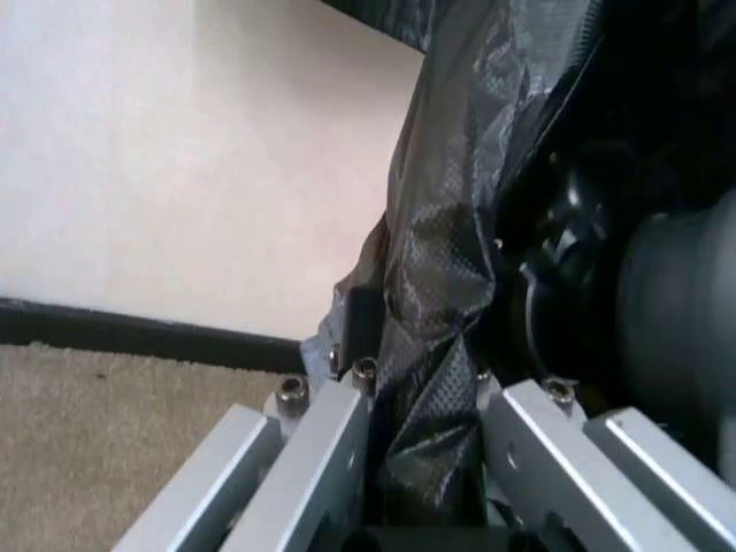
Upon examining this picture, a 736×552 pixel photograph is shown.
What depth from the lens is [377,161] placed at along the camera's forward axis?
45.8 cm

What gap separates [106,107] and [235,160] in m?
0.123

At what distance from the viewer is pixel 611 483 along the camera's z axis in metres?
0.063

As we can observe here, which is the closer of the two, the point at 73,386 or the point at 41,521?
the point at 41,521

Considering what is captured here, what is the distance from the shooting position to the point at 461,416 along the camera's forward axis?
90 mm

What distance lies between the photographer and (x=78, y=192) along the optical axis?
1.284 feet

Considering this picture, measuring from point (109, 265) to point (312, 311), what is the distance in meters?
0.259

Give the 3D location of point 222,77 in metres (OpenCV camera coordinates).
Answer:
(-0.143, -0.151, 0.370)

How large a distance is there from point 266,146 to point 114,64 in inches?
5.82

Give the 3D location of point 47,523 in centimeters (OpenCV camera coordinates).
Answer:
(-31.7, 18.3, 36.8)

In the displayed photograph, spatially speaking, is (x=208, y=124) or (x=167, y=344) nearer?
(x=208, y=124)

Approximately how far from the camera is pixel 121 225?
0.421 m

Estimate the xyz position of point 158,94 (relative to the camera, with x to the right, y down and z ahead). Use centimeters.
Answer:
(-20.4, -13.5, 36.3)

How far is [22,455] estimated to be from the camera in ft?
1.286

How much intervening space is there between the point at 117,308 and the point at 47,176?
146 mm

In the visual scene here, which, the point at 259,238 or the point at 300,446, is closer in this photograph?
the point at 300,446

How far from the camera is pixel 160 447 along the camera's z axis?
455 millimetres

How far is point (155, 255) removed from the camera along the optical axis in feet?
1.477

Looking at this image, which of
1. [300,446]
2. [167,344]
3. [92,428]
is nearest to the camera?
[300,446]

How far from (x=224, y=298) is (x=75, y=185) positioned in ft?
0.624

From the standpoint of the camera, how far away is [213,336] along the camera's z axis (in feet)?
1.741

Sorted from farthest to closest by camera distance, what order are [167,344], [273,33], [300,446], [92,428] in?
[167,344] > [92,428] > [273,33] > [300,446]

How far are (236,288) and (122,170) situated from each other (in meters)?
0.169
